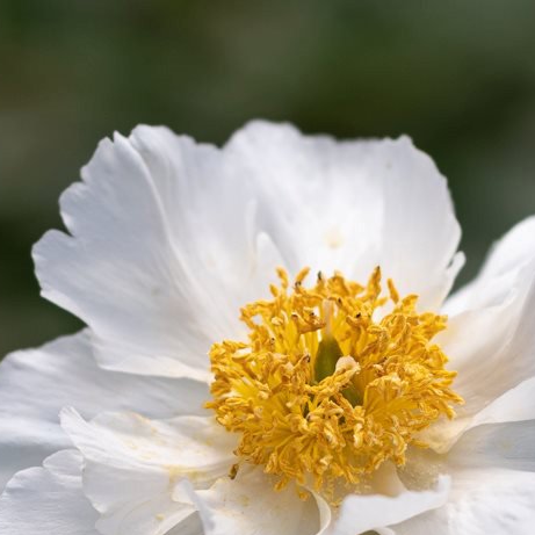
depth reading for the flower center (inches): 15
the white petal at x=520, y=492 depth value (inches): 14
straight-line distance the flower center at x=330, y=380 to the white petal at x=520, y=492 (inches): 2
